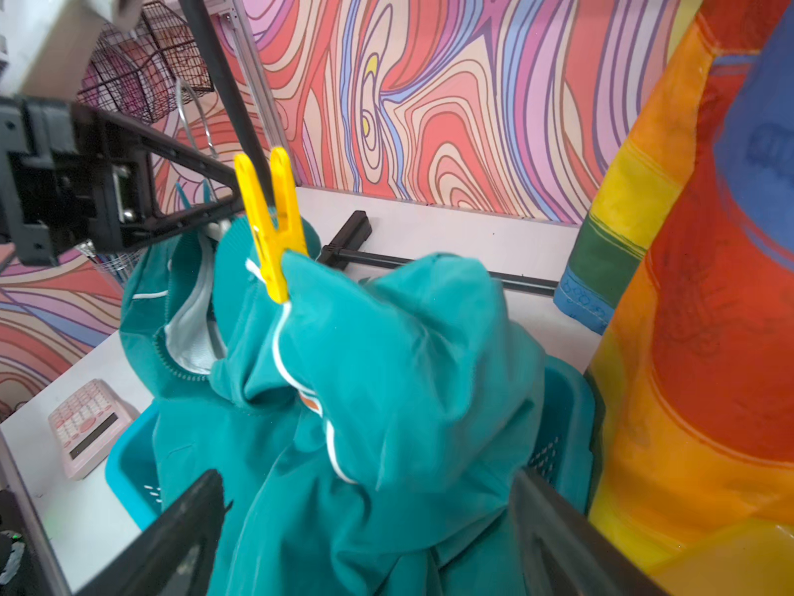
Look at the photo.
the teal fabric located at <310, 524> forward separation from fingertips along the tool axis: 25 mm.
the teal fabric located at <310, 524> lateral offset from the fingertips: 25 mm left.
